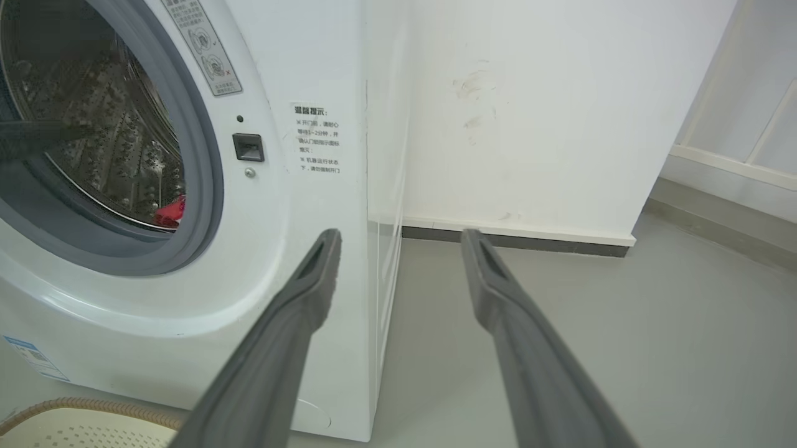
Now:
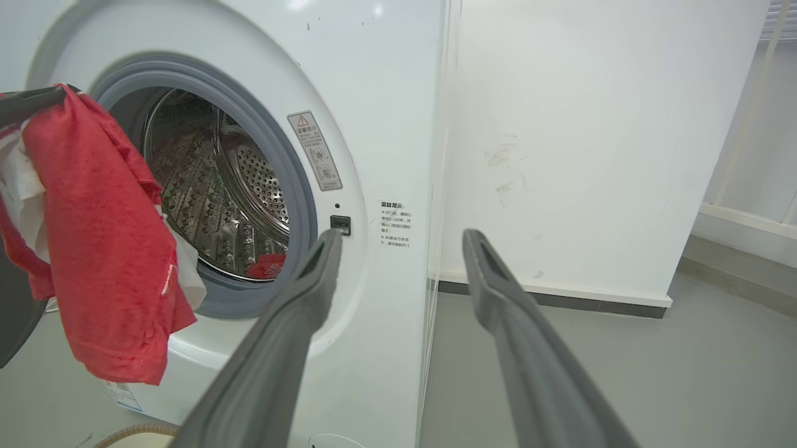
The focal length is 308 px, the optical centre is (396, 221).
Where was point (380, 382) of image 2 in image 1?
[323, 340]
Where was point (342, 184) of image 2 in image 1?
[242, 85]
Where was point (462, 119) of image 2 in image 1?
[427, 39]
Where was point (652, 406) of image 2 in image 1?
[612, 343]
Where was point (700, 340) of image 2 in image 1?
[660, 277]
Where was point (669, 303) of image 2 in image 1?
[632, 242]
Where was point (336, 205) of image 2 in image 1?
[238, 118]
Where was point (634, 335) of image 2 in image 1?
[597, 274]
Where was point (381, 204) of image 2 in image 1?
[294, 110]
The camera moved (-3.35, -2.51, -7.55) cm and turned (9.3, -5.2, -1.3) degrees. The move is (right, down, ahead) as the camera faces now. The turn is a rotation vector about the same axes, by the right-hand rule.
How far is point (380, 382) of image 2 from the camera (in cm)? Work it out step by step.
Match in image 1: (323, 340)
Lens distortion: small
With the camera's turn undone = (323, 340) rotated by (-9.3, 5.2, 1.3) degrees = (344, 397)
Disparity in x = 344 - 380 = -36 px
Pixels from centre = 344 - 396 = -52 px
Depth = (focal length * move right - pixels from centre * move ahead) / disparity = (308 * (-3.35) - (-52) * (-7.55)) / (-36) = (-1031.8 - 392.6) / (-36) = -1424.4 / (-36) = 39.6 cm
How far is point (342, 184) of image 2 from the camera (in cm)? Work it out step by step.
Match in image 1: (242, 85)
Lens distortion: small
With the camera's turn undone = (242, 85) rotated by (-9.3, 5.2, 1.3) degrees = (285, 142)
Disparity in x = 285 - 342 = -57 px
Pixels from centre = 285 - 396 = -111 px
Depth = (focal length * move right - pixels from centre * move ahead) / disparity = (308 * (-3.35) - (-111) * (-7.55)) / (-57) = (-1031.8 - 838.05) / (-57) = -1869.85 / (-57) = 32.8 cm
